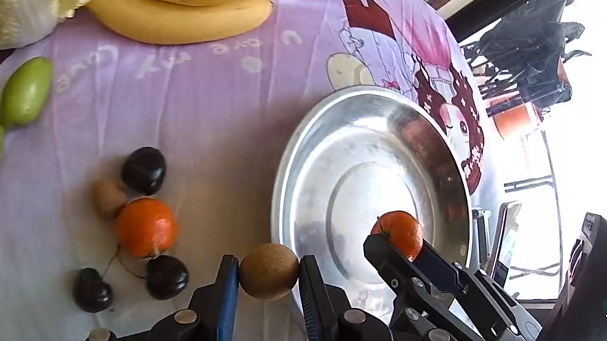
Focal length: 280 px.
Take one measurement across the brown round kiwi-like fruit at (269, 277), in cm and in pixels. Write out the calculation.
Physical size: about 2.5 cm
Endpoints: (269, 243), (269, 300)
Size in the image = 300 - 243 = 57 px
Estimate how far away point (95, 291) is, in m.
0.14
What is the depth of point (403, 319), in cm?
10.4
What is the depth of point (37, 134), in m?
0.15
